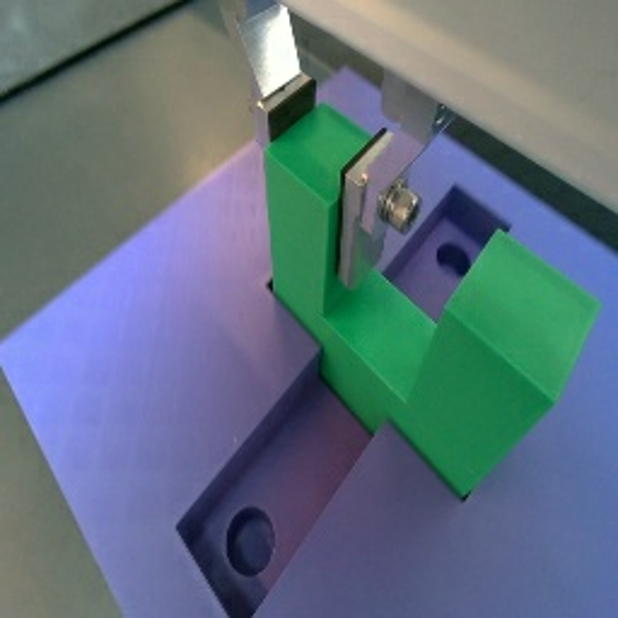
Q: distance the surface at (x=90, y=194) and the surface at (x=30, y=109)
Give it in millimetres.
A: Roughly 104 mm in a straight line.
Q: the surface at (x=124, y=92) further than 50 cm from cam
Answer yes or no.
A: No.
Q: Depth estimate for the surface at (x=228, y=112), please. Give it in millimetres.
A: About 313 mm from the camera.
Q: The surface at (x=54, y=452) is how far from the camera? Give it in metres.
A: That's 0.138 m.
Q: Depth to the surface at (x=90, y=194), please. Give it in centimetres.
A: Roughly 27.0 cm from the viewpoint.
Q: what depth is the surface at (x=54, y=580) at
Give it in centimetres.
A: I'd say 16.7 cm.
